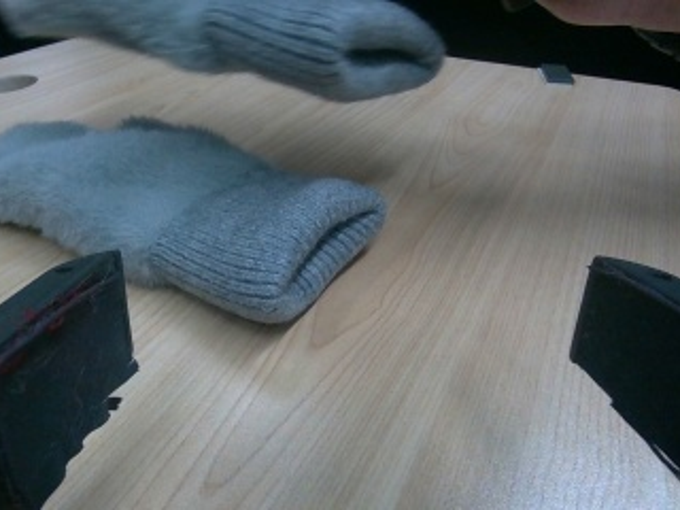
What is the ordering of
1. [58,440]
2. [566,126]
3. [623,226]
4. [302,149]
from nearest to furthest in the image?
[58,440]
[623,226]
[302,149]
[566,126]

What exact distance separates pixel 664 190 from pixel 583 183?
0.040 metres

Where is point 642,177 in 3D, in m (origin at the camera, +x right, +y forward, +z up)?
(0.169, 0.269, 0.043)

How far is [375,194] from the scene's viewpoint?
20.3 centimetres

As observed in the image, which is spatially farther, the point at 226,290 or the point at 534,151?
the point at 534,151

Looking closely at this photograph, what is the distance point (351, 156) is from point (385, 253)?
9.9cm

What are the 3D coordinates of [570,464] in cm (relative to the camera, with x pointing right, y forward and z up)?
(6.6, 13.6, -6.0)

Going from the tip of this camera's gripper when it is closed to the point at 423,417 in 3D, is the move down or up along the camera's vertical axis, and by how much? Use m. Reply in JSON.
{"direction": "down", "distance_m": 0.043}

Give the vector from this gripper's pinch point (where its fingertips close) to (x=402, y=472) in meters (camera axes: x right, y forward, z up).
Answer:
(0.016, 0.018, -0.054)

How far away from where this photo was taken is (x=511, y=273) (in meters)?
0.203

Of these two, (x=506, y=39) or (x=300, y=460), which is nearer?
(x=300, y=460)

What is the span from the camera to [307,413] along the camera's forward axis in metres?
0.147

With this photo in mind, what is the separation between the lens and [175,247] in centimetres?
17.6

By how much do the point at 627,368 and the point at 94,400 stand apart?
0.092 metres

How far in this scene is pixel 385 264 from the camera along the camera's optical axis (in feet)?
0.675

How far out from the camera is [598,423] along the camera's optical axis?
146 millimetres

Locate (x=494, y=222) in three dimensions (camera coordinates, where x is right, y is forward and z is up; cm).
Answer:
(7.5, 23.2, 1.6)

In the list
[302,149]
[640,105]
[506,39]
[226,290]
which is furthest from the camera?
[506,39]

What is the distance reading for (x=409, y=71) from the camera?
0.593 ft

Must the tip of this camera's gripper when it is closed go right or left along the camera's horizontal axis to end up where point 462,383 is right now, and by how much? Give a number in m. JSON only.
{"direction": "right", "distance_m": 0.039}

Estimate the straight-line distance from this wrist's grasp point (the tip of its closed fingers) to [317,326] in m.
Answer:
0.066

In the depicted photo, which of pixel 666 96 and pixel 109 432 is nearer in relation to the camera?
pixel 109 432

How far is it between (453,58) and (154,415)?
43.4 cm

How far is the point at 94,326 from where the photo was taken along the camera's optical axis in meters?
0.075

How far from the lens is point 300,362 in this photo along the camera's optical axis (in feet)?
0.532

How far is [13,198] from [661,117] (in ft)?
1.335

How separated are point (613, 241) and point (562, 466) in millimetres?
125
